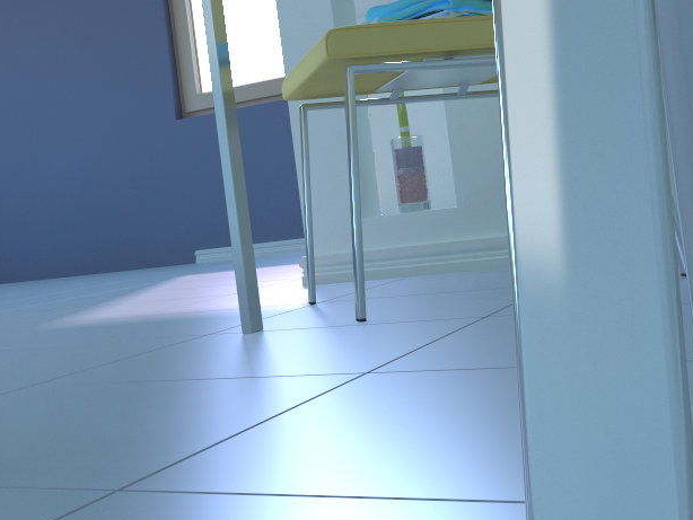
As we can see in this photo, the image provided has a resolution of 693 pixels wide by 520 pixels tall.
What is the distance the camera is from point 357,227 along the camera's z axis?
1.28m

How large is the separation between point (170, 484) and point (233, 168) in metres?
0.79

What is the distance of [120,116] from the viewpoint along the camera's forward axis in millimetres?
4994

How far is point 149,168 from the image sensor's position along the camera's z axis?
4.95 m

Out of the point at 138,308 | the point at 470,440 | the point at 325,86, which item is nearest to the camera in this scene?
the point at 470,440

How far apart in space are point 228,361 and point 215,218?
3.80 metres

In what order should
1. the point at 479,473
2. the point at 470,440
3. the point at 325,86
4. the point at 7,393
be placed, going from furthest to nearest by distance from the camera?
the point at 325,86, the point at 7,393, the point at 470,440, the point at 479,473

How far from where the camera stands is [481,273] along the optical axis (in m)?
1.91

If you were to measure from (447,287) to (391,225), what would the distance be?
1.32ft

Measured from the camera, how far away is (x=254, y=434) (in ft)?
2.20

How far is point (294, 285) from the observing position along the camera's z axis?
2205 mm

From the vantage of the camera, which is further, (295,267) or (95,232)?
(95,232)

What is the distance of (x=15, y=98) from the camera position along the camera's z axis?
527 centimetres

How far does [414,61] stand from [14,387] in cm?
64

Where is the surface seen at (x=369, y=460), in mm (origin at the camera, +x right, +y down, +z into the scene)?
(12, 112, 568)

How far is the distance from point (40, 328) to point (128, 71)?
11.0 ft

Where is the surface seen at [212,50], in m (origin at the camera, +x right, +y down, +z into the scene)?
(-0.18, -0.28, 1.30)

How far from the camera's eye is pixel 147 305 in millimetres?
2141

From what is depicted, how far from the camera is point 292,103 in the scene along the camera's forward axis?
214 centimetres

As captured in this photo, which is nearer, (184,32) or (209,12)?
(209,12)

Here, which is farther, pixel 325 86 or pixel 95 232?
pixel 95 232

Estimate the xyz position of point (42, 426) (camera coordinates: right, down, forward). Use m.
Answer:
(-0.24, 0.13, 0.79)

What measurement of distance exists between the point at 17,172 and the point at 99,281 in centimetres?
166
